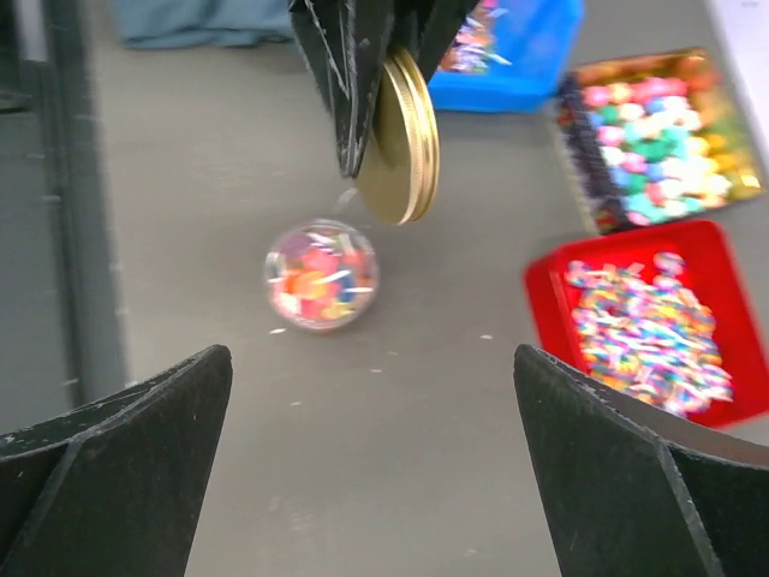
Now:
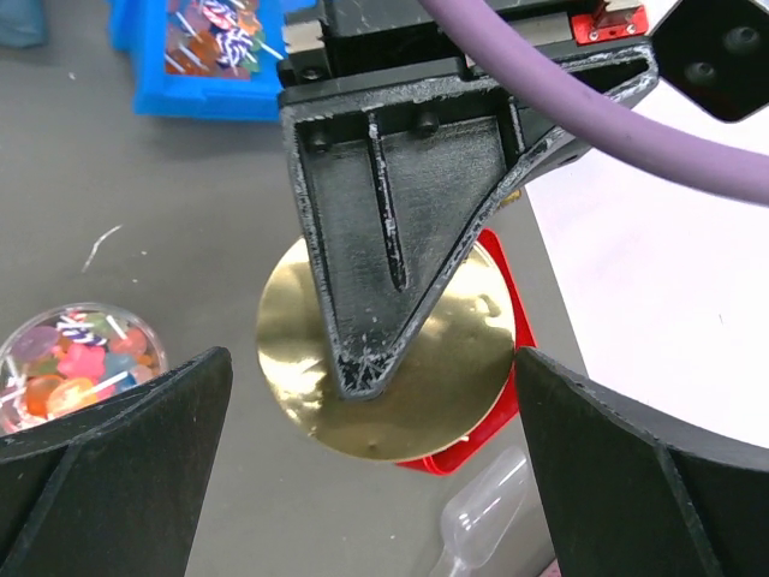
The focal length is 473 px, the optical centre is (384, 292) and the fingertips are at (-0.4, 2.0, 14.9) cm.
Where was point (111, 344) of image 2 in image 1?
[343, 257]
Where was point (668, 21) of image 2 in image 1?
out of view
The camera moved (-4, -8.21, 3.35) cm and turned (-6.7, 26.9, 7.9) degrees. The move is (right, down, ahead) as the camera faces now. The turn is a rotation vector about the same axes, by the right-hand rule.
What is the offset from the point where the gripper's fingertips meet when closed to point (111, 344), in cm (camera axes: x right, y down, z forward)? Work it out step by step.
In image 1: (343, 257)
Lens distortion: small
Corrected for the turn = (343, 257) rotated by (6.7, -26.9, -7.9) degrees = (77, 213)
Disparity in y = 213 - 344 = -131 px
Pixels from centre = 213 - 292 = -79 px
Depth = (focal length * move down - pixels from centre * move ahead) / disparity = (473 * (-8.21) - (-79) * 3.35) / (-131) = (-3883.33 - (-264.65)) / (-131) = -3618.68 / (-131) = 27.6 cm
Right of the camera: about -16.1 cm
Down from the camera: about 3.1 cm
From the fingertips = (right, down, depth) - fingertips = (-16.1, 3.1, 27.6) - (-0.4, 2.0, 14.9) = (-15.7, 1.1, 12.7) cm
Between the fingers? no
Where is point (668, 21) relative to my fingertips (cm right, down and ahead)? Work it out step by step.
In image 1: out of view, so can't triangulate
Estimated depth: about 14.5 cm
Right of the camera: about 8.9 cm
Down from the camera: about -8.5 cm
From the fingertips = (right, down, depth) - fingertips = (8.9, -8.5, 14.5) - (-0.4, 2.0, 14.9) = (9.3, -10.5, -0.4) cm
Between the fingers? no
